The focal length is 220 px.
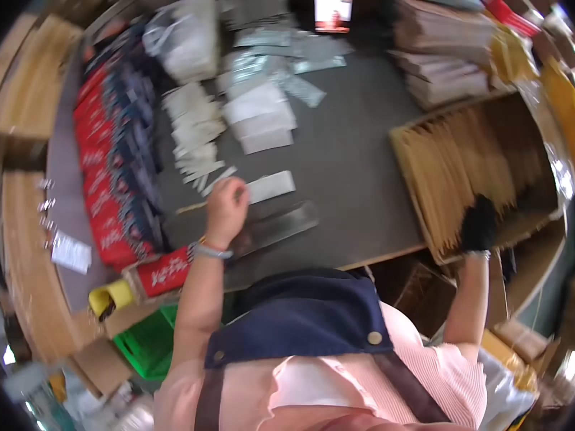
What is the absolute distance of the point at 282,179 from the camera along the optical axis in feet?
1.429

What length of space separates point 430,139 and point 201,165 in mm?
485

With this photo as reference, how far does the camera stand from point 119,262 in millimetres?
476

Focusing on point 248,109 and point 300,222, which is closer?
point 248,109

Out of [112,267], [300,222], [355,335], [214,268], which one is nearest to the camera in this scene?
[355,335]

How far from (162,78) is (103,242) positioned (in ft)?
1.555

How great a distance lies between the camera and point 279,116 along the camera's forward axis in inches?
15.92

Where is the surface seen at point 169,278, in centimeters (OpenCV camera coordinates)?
(-28.7, 15.3, 46.5)

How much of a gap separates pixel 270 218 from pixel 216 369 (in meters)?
0.307

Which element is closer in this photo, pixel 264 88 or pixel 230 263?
pixel 264 88

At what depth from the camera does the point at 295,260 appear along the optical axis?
444 mm

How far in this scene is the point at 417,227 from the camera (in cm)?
41.9

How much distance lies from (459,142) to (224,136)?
19.89 inches

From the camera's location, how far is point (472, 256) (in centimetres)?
28.7

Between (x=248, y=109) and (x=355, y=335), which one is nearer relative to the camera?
(x=355, y=335)

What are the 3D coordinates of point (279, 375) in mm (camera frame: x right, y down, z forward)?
(-9, 165, 184)

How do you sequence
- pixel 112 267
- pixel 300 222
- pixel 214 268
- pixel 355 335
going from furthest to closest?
pixel 112 267, pixel 300 222, pixel 214 268, pixel 355 335

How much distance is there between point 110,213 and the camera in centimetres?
43.5

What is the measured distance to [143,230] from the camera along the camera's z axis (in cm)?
44.2

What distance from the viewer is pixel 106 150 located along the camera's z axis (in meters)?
0.406

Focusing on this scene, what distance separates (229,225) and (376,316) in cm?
27.4

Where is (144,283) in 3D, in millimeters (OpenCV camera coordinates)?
(-369, 176, 461)

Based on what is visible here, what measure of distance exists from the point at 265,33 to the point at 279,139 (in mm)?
282
